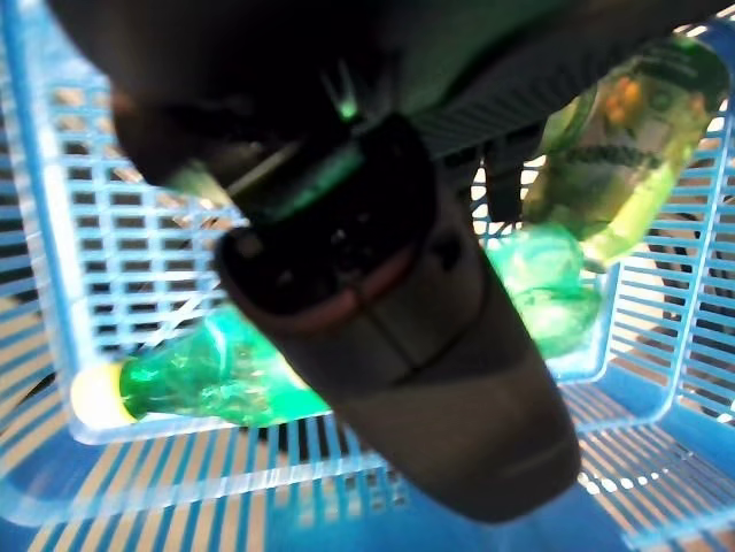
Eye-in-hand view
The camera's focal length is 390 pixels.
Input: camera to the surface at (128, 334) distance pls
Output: Roughly 0.369 m.
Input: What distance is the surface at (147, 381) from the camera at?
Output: 0.248 m from the camera.
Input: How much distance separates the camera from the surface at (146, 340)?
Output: It's about 0.373 m away.
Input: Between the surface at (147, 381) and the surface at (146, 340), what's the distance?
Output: They're about 0.140 m apart.
